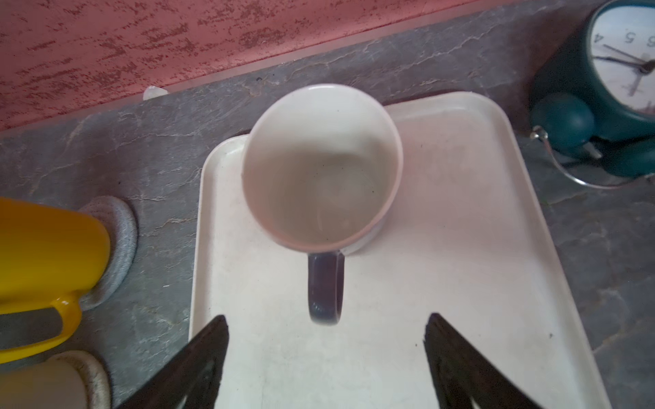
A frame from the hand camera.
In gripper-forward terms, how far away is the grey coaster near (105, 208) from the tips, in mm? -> 155
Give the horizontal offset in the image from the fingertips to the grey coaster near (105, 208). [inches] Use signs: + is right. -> -9.0
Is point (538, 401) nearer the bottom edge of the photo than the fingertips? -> yes
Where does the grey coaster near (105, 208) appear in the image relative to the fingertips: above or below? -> above
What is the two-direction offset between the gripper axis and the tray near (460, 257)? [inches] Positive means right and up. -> (4.1, -1.1)
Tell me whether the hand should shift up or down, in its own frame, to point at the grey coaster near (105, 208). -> down
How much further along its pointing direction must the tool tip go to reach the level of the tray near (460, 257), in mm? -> 72
